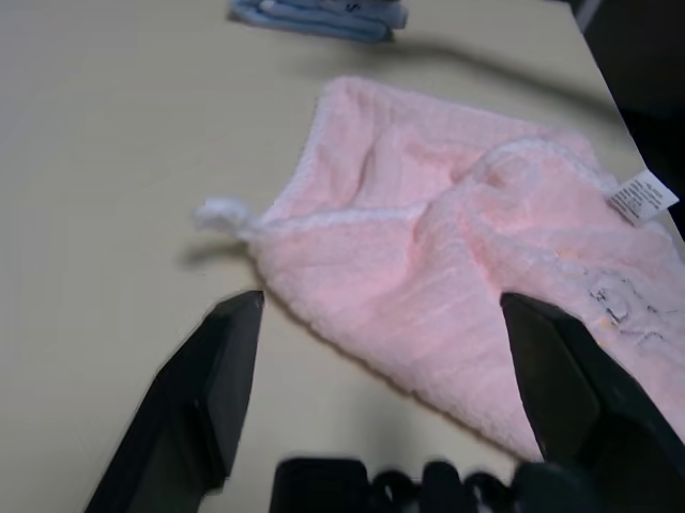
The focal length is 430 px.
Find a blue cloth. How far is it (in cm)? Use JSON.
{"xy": [367, 20], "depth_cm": 42.4}
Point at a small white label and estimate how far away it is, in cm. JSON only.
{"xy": [643, 197], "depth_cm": 24.6}
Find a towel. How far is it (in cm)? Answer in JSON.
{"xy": [424, 205], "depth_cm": 26.1}
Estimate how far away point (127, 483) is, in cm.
6.1
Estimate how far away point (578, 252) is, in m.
0.26
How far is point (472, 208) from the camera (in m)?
0.26
